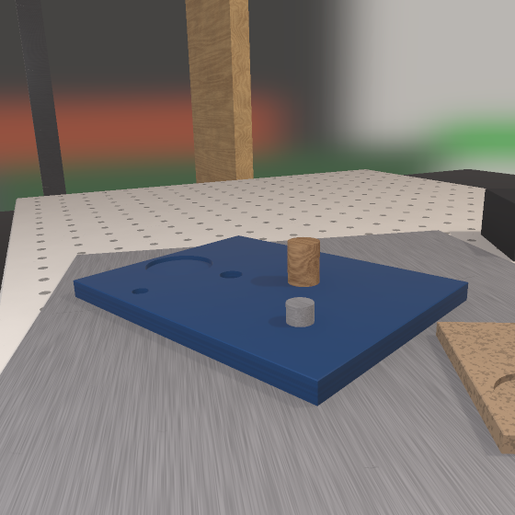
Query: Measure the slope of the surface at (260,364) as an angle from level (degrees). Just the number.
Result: 90
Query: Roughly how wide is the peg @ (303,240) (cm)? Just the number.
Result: 2.1
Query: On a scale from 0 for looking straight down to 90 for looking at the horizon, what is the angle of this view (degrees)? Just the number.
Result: 74
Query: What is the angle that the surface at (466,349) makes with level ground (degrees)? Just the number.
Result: 0
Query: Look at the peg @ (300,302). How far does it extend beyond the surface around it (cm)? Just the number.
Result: 1.1
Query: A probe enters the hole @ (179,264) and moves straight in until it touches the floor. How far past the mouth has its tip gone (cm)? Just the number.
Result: 0.4
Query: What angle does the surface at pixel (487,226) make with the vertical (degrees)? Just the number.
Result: 0
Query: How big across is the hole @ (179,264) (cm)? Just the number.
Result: 5.1
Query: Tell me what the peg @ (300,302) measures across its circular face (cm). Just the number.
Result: 1.5
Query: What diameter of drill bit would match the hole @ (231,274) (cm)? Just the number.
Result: 1.7
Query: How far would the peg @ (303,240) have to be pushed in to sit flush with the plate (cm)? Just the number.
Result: 2.8
